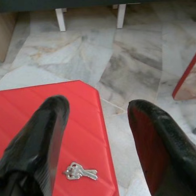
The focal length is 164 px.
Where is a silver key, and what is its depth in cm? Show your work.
Location: (80, 171)
Opposite edges: (65, 170), (96, 171)
Span in the image = sqrt((96 - 65)**2 + (171 - 170)**2) = 31 px
True span ~ 5.1 cm
Depth = focal length * true span / span in the image = 164 * 5.1 / 31 = 27.0 cm
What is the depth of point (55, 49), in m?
1.037
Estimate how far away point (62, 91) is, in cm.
34.9
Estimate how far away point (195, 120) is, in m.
0.743
